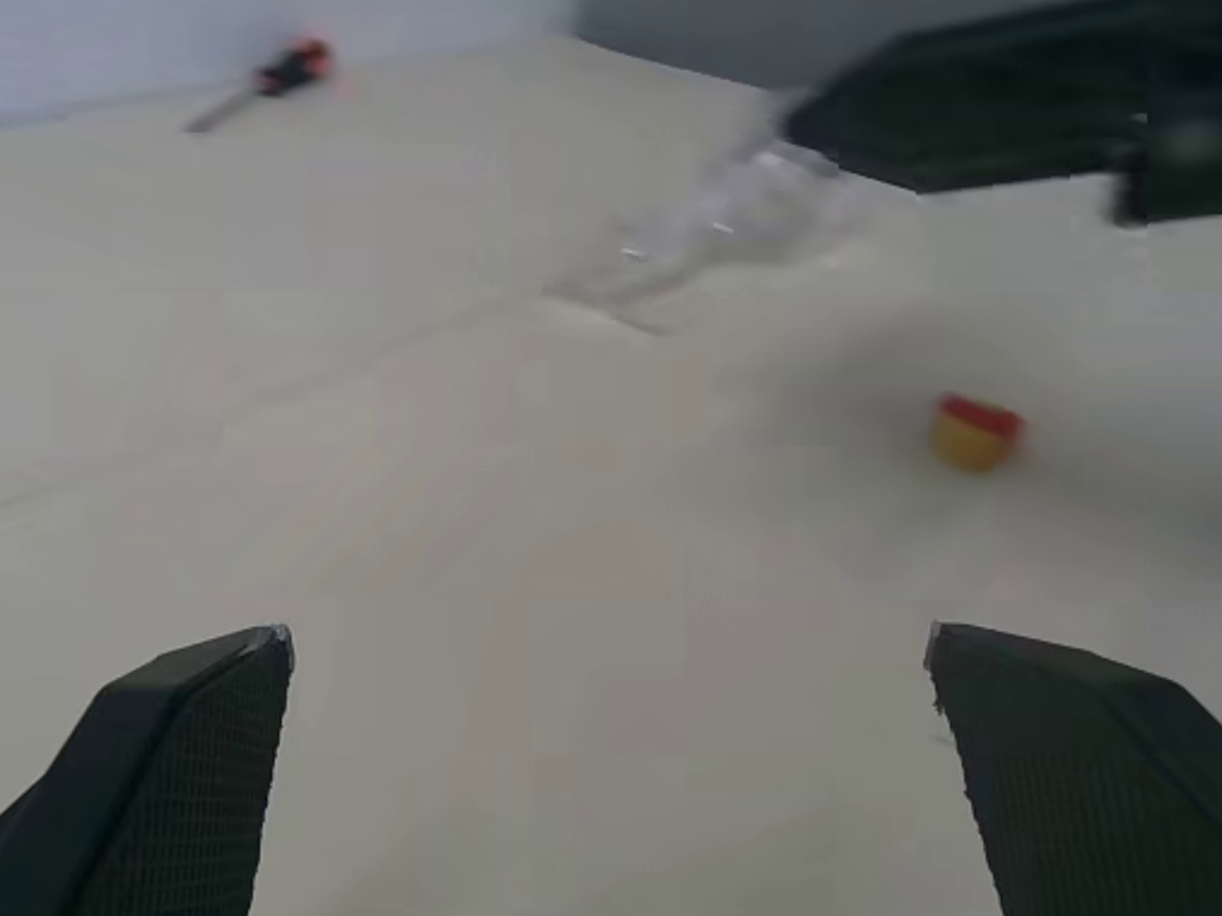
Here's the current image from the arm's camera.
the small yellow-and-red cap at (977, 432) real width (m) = 0.027
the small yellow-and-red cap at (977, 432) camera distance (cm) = 31.1
